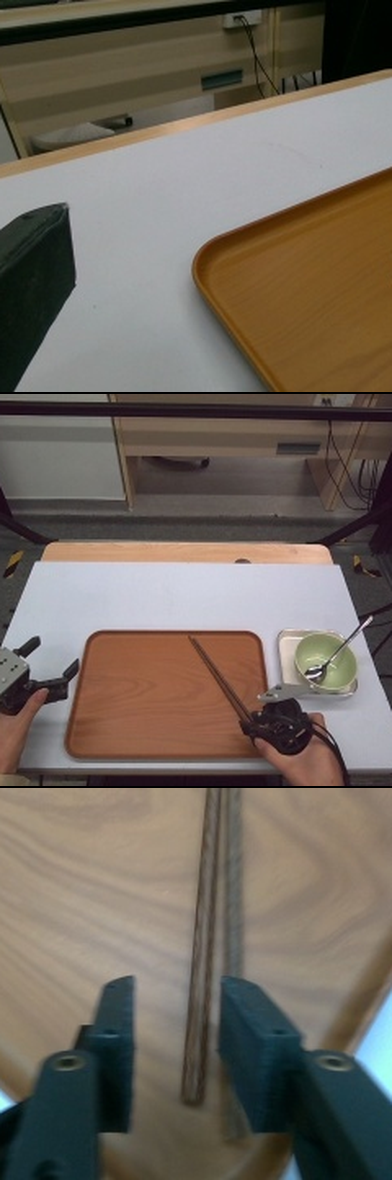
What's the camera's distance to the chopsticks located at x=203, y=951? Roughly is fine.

145mm

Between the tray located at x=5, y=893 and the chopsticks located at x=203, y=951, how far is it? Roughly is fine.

99mm

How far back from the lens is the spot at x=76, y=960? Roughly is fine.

146mm

